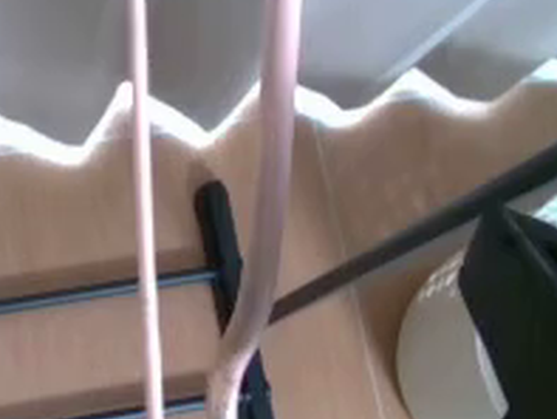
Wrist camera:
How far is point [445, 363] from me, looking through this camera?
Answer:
109.6 cm from the camera.
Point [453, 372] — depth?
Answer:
107.1 cm or so.
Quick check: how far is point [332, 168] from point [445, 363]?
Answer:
They're about 34.6 cm apart.
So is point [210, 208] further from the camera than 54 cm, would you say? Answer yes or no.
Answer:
Yes.
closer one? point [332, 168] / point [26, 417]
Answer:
Point [26, 417] is in front.
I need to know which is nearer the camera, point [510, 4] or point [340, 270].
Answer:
Going with point [340, 270].
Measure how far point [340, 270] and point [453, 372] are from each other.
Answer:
Somewhere around 28.3 cm.
